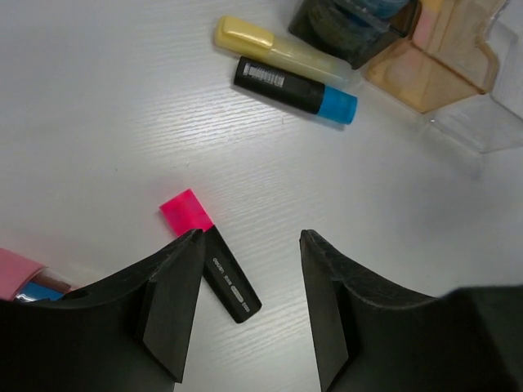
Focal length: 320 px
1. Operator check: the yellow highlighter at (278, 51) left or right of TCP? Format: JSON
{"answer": "right"}
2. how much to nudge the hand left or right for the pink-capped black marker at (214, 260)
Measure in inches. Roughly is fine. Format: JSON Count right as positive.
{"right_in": -1}
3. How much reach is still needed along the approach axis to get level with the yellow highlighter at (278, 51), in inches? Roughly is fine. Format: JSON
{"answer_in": 7}
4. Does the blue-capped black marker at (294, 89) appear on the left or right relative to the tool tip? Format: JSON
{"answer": "right"}
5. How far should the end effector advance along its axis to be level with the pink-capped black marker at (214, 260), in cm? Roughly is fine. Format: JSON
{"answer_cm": 3}
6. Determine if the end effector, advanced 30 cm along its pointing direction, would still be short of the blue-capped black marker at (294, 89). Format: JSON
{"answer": false}
